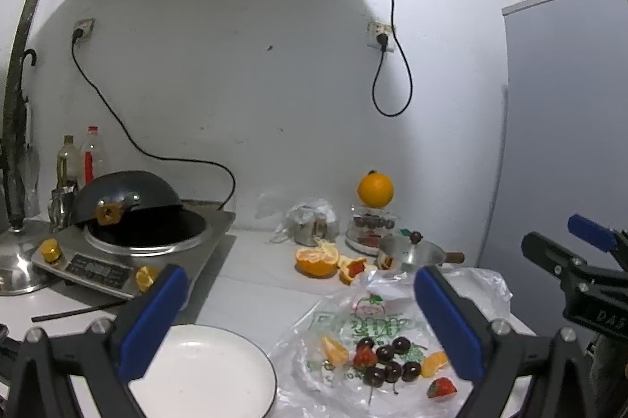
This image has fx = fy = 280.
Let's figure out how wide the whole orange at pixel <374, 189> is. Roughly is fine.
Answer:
I'd estimate 9 centimetres.
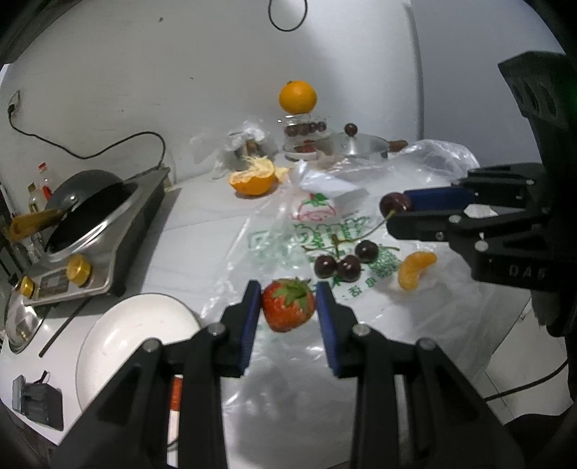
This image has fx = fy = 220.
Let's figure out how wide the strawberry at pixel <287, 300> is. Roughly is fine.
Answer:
I'd estimate 3 centimetres.
